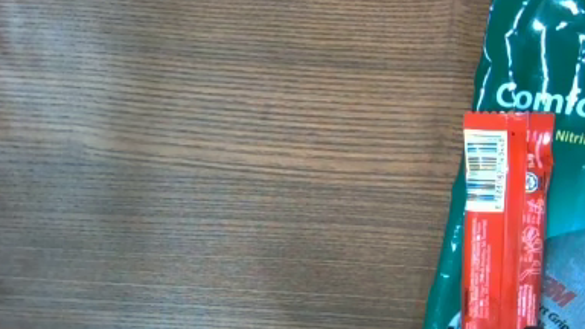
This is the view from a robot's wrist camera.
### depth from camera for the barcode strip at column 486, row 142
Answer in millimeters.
193 mm

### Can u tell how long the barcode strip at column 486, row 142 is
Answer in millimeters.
31 mm

